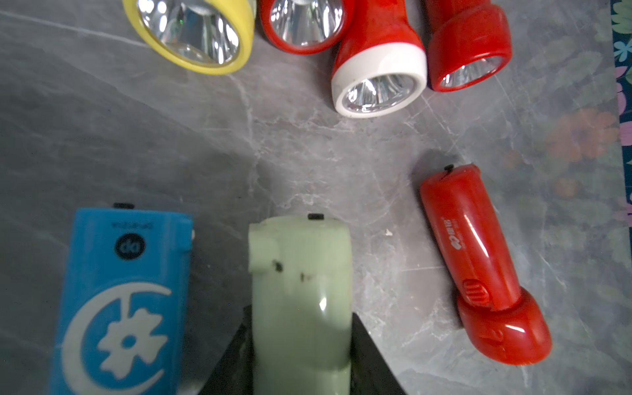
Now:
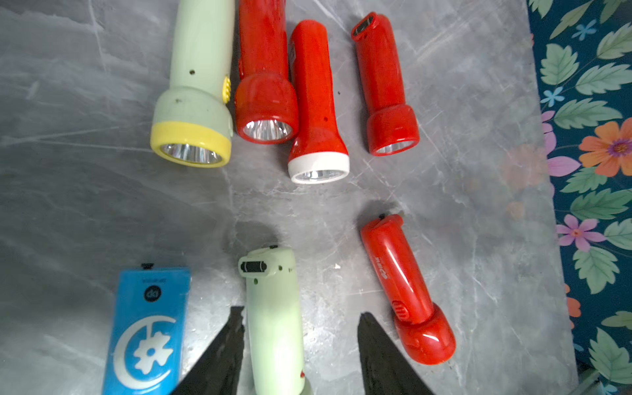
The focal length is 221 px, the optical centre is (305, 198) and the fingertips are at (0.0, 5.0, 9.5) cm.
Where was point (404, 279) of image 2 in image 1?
[483, 252]
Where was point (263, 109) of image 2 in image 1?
out of view
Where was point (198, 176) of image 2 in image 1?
[203, 88]
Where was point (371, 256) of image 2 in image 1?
[436, 220]
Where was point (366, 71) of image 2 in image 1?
out of view
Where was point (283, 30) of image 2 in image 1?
out of view
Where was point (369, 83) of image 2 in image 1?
out of view
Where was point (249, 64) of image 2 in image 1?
out of view
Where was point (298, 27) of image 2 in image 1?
out of view
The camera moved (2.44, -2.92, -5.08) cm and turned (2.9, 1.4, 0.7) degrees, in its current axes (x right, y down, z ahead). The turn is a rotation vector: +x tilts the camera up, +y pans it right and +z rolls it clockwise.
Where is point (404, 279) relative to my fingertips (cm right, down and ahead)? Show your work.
In image 1: (483, 252)
Lens distortion: small
Corrected for the turn = (483, 252) rotated by (-2.9, -1.4, -0.7) degrees = (477, 261)
Parallax in x = 477 - 404 = 73 px
Pixels from centre = 477 - 305 = 172 px
Depth = (focal length * move right - pixels from centre * move ahead) / parallax = (221 * 2.44 - 172 * (-5.08)) / 73 = (539.24 - (-873.76)) / 73 = 1413 / 73 = 19.4 cm
Right of the camera ~ 8.6 cm
Down from the camera ~ 6.7 cm
From the fingertips = (right, down, depth) - fingertips = (8.6, 6.7, 19.4) - (0.0, 5.0, 9.5) = (8.6, 1.7, 9.9) cm
Would the fingertips close on that exact spot? no
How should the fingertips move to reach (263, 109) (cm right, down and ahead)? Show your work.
In image 1: out of view, so can't triangulate
Depth ~ 14.5 cm
Right of the camera ~ -2.8 cm
Down from the camera ~ -5.5 cm
From the fingertips = (right, down, depth) - fingertips = (-2.8, -5.5, 14.5) - (0.0, 5.0, 9.5) = (-2.8, -10.5, 5.0) cm
Would the fingertips close on that exact spot? no
